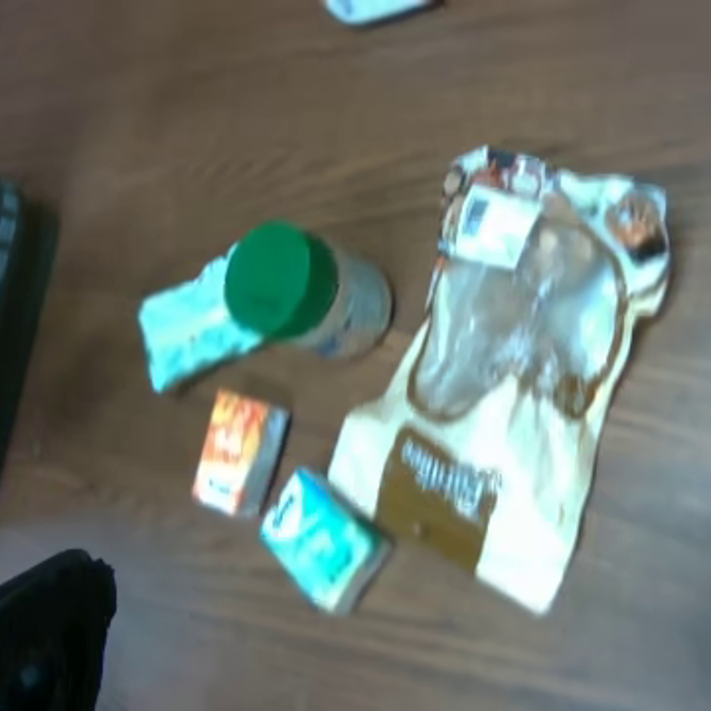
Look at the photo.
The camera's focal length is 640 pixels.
Q: Which of the green-lidded jar or the teal packet @ x=328, y=544 leaves more empty space between itself and the bottom of the image?
A: The green-lidded jar
Q: If the photo were rotated 90 degrees clockwise, which would be further right: the green-lidded jar or the teal packet @ x=328, y=544?
A: The green-lidded jar
